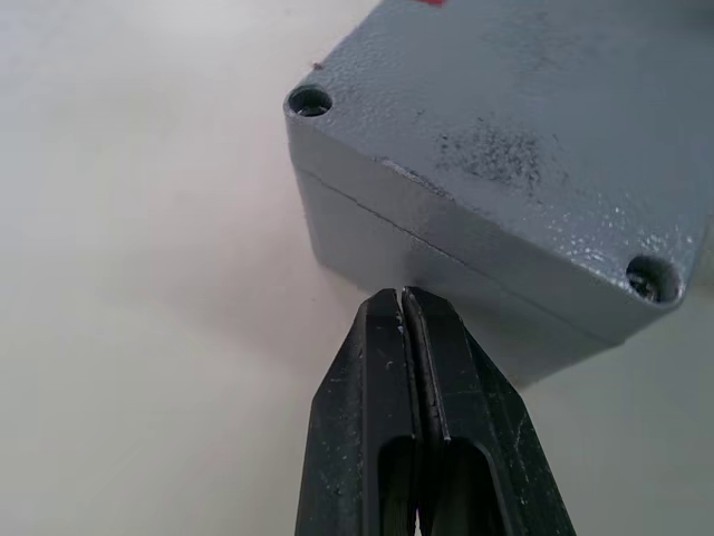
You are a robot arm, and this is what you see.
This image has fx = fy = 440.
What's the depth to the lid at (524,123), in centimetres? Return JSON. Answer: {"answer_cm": 7.4}
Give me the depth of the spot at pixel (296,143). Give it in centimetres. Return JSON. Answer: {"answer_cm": 7.4}
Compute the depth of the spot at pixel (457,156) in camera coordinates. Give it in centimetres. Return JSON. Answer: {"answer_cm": 7.0}
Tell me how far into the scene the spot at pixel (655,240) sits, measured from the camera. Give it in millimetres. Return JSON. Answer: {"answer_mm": 65}
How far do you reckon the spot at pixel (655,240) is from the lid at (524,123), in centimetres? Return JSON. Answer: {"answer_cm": 2.8}
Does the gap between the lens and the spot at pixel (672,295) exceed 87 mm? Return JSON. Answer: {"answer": false}
